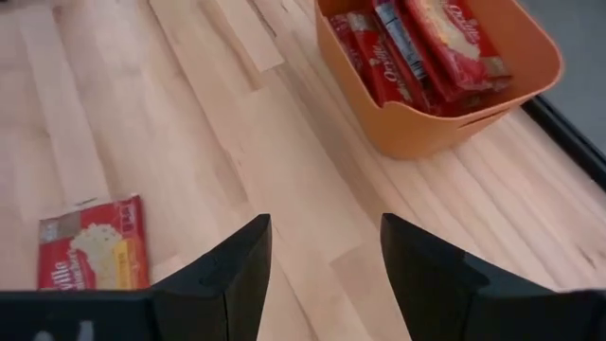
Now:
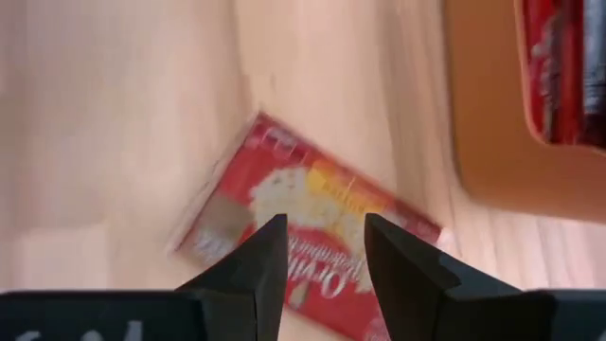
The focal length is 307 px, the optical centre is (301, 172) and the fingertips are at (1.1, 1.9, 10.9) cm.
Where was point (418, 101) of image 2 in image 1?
[334, 119]
